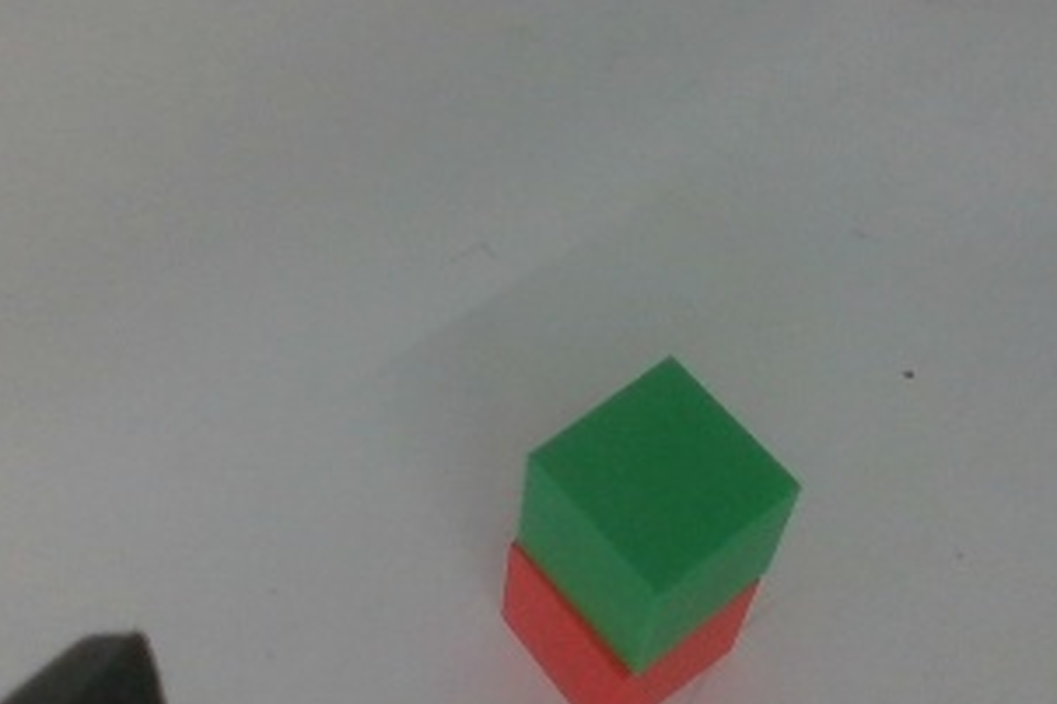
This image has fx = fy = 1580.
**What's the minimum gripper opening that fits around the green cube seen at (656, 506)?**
roughly 65 mm

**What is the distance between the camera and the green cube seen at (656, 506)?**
roughly 391 mm

